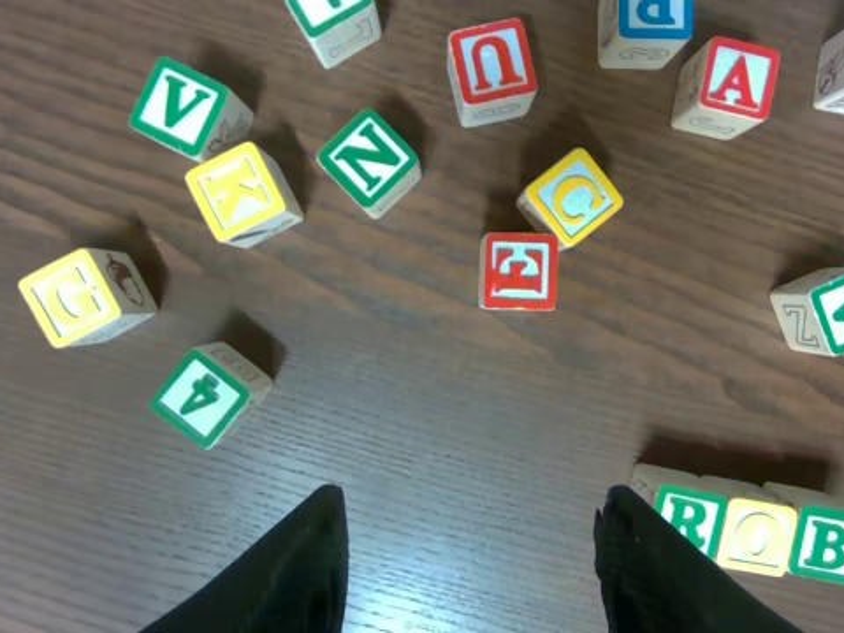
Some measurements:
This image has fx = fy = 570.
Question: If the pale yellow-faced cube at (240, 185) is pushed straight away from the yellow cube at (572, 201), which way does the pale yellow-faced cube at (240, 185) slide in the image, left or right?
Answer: left

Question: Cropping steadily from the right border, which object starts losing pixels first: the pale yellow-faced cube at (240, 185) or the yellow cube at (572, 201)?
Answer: the yellow cube

